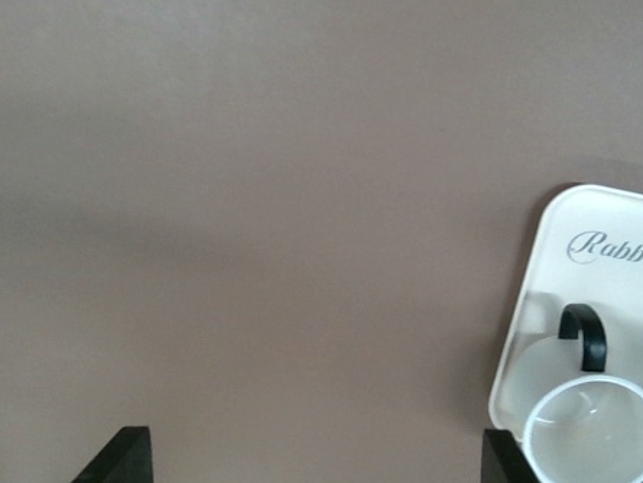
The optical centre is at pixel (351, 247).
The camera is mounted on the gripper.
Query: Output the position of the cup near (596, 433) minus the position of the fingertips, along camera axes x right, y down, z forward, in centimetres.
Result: (21.0, 8.9, 29.1)
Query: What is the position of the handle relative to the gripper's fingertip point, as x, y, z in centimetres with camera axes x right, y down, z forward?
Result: (17.2, -1.3, 23.1)
